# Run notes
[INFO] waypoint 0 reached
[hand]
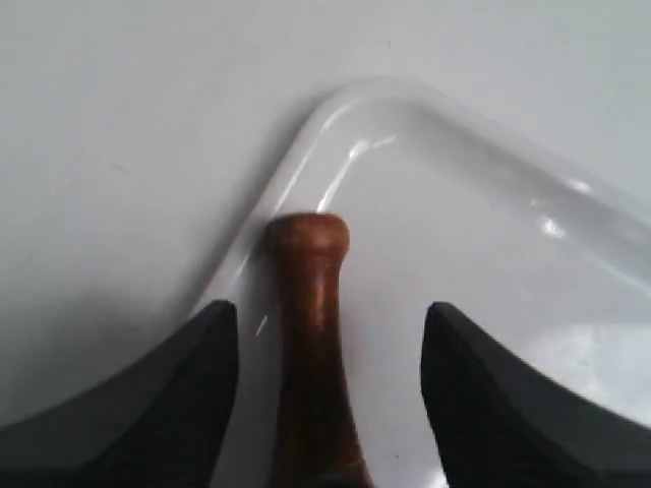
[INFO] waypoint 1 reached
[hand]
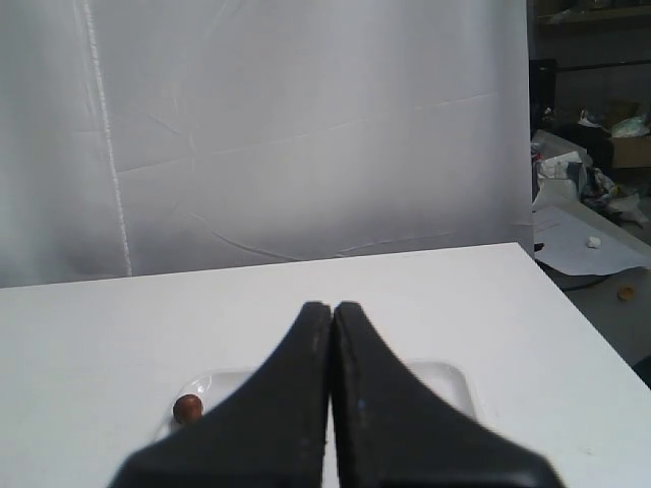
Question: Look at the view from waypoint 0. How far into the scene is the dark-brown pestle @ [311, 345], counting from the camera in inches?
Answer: 5.1 inches.

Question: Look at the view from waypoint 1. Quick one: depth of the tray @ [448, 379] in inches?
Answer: 17.9 inches.

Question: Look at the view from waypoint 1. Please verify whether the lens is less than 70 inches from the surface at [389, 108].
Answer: Yes.

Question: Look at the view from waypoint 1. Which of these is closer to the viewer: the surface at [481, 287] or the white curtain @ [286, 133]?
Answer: The surface at [481, 287].

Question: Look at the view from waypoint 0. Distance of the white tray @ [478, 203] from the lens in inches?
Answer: 6.4 inches.

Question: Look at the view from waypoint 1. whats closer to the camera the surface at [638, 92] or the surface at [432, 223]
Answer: The surface at [432, 223].

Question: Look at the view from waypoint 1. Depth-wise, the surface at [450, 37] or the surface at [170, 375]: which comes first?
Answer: The surface at [170, 375].

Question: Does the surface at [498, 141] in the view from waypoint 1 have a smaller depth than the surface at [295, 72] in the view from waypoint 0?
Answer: No.

